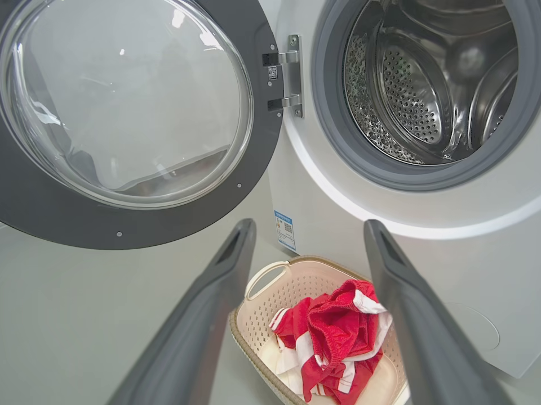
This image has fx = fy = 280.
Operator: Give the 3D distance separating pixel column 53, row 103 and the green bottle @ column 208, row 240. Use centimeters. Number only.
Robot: No green bottle visible.
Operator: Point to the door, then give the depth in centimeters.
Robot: column 254, row 55, 41.2 centimetres
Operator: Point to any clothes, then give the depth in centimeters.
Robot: column 328, row 332, 39.7 centimetres
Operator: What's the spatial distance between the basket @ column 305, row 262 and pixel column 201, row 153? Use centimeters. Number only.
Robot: 27.6
